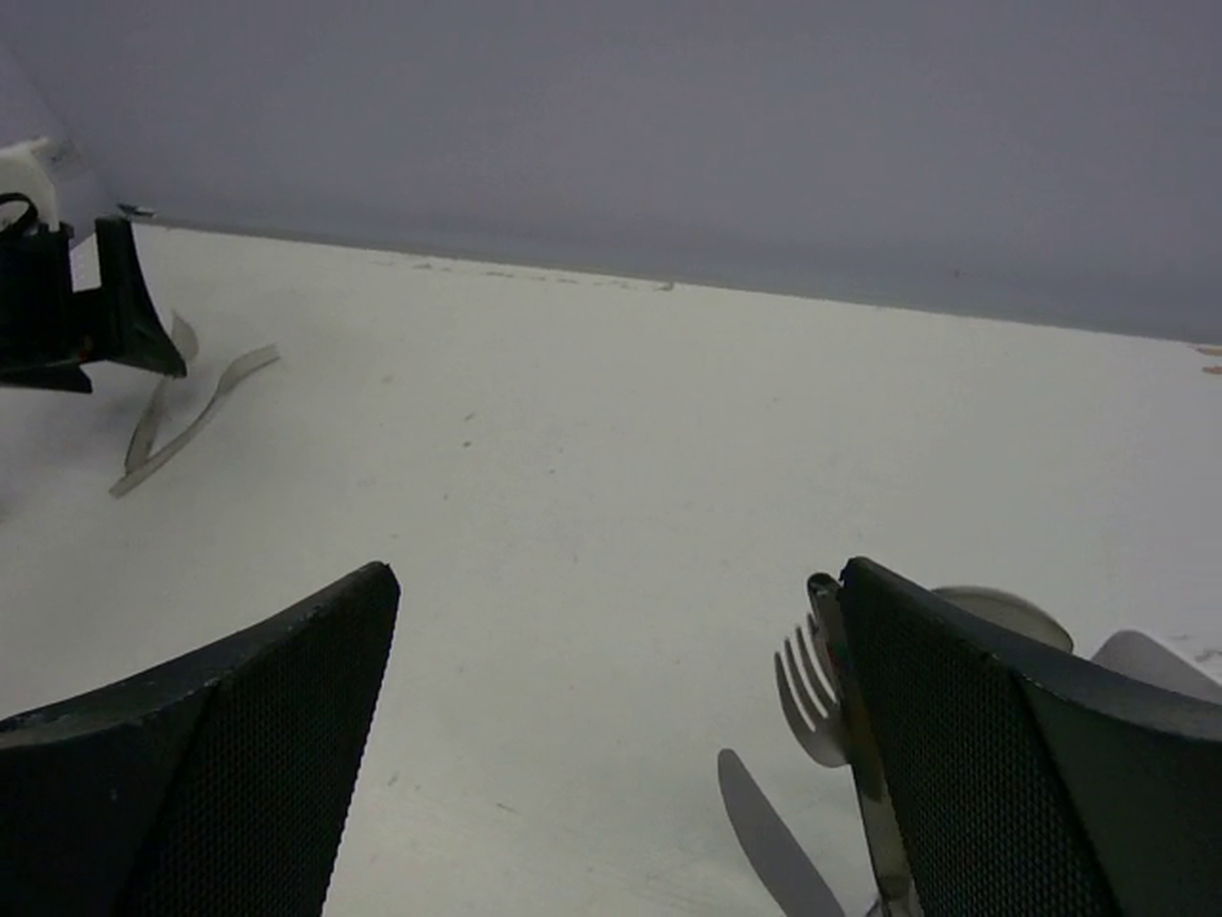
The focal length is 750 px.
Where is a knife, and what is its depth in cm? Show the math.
Location: (778, 860)
Edge pixels: (747, 857), (787, 829)
Apparent size = √((787 - 747)² + (857 - 829)²) = 49 px
Physical size ≈ 1.6 cm
Depth = focal length × physical size / apparent size = 750 × 1.6 / 49 = 24.5 cm
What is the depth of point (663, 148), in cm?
58.2
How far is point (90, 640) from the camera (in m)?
0.462
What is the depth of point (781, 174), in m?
0.566
